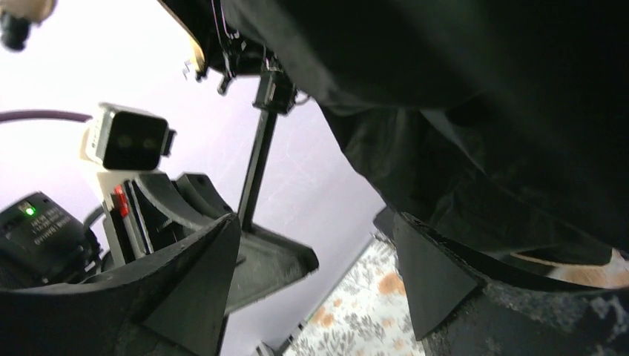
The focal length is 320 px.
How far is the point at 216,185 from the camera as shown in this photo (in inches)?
25.42

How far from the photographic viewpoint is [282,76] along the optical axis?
0.171 m

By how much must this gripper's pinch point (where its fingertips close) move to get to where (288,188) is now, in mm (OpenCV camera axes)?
(-62, -4, 558)

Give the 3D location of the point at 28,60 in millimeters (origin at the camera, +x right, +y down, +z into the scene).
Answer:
(-474, -199, 520)

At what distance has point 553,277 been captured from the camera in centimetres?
38.7

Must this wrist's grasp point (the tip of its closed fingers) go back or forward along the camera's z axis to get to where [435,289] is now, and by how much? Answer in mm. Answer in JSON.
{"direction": "back", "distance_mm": 53}

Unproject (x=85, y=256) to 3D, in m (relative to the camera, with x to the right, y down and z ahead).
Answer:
(-0.166, 0.054, 0.228)

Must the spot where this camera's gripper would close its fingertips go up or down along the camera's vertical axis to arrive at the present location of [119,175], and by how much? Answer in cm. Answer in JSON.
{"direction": "up", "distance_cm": 2.2}

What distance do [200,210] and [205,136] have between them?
464 mm

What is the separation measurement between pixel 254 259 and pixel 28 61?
60.9 centimetres

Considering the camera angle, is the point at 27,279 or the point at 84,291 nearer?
the point at 84,291

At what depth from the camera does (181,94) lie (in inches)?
24.14

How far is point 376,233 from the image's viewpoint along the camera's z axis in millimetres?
712

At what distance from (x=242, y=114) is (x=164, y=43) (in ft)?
0.629

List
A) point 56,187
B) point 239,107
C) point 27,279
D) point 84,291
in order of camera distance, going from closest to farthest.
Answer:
point 84,291
point 27,279
point 56,187
point 239,107

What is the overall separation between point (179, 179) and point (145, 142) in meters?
0.037

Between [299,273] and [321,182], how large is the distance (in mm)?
577

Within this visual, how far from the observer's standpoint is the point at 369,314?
546 millimetres

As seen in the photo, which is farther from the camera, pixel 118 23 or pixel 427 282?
pixel 118 23

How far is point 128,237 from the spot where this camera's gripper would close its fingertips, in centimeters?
12.3

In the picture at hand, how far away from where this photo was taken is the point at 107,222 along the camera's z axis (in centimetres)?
19.4

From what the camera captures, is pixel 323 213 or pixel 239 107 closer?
pixel 239 107

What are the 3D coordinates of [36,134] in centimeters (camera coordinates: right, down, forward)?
(-46.6, -7.8, 52.6)

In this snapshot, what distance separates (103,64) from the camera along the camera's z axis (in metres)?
0.561

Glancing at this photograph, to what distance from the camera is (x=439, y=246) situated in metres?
0.099

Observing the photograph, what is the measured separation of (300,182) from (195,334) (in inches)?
24.48

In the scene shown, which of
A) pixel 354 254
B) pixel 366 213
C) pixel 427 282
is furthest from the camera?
pixel 366 213
